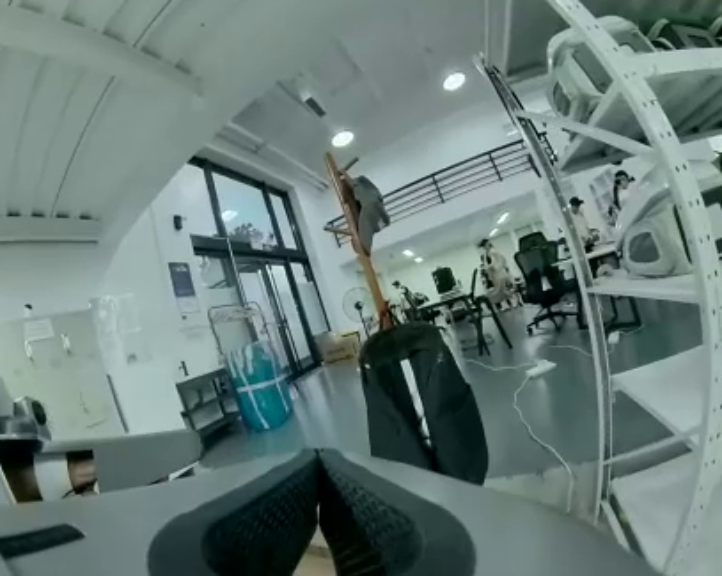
If I'm looking through this camera, how far away is the backpack at column 424, row 401 in m?
Answer: 0.66 m.
Is the point at column 378, row 80 farther from the camera than the point at column 384, row 380?
Answer: Yes.
Depth check: which is nearer the camera, the point at column 141, row 179 or the point at column 485, row 110?
Answer: The point at column 141, row 179.
Would you say the point at column 359, row 442 lies more than 0.8 m from where the camera is?
Answer: Yes.
Check whether the distance from the camera to the point at column 307, row 369 exceeds 4 m.
Answer: Yes.
What is the depth value of the point at column 462, row 341 in m?
Answer: 3.72 m.
